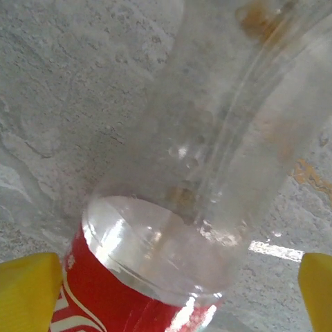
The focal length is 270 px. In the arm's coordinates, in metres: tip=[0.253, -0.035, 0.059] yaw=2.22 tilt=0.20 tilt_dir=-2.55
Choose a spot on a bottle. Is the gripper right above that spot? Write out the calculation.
Bottle: at (179, 229)
Where the gripper would land: (179, 268)
Offset right in the image ≈ 0.001 m
Offset up in the image ≈ -0.005 m (measured in the arm's xy plane; from this camera angle, the point appears above the landing spot)
Image right, in the arm's axes = (cos(yaw), sin(yaw)) = (cos(2.22), sin(2.22)) = (-0.605, 0.797)
Image up, in the arm's axes = (-sin(yaw), cos(yaw)) = (-0.797, -0.605)
Move = offset right × image right + offset up × image up = 0.001 × (-0.605, 0.797) + (-0.005) × (-0.797, -0.605) = (0.003, 0.004) m
Target = tip + move = (0.253, -0.035) + (0.003, 0.004) = (0.256, -0.031) m
Length of the move = √(0.003² + 0.004²) = 0.005 m
Lined up (within 0.02 m)? 0.005 < 0.02, so yes
